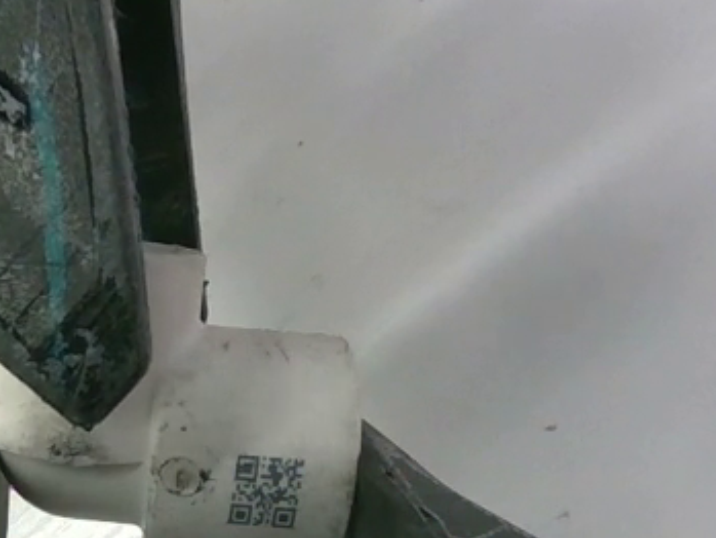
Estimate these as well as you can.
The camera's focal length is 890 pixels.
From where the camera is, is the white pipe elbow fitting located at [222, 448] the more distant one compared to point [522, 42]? No
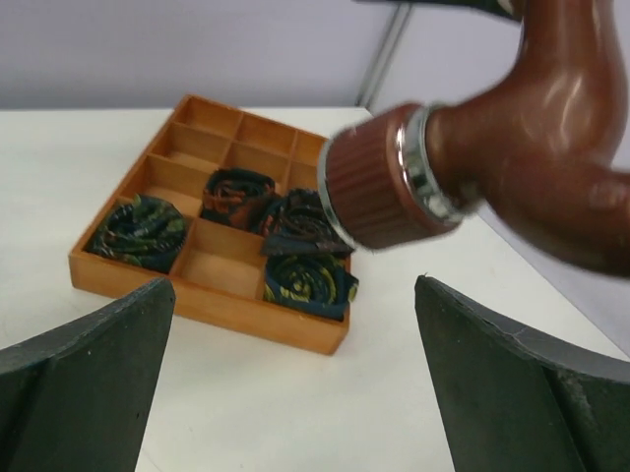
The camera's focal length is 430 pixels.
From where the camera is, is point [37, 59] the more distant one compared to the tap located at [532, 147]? Yes
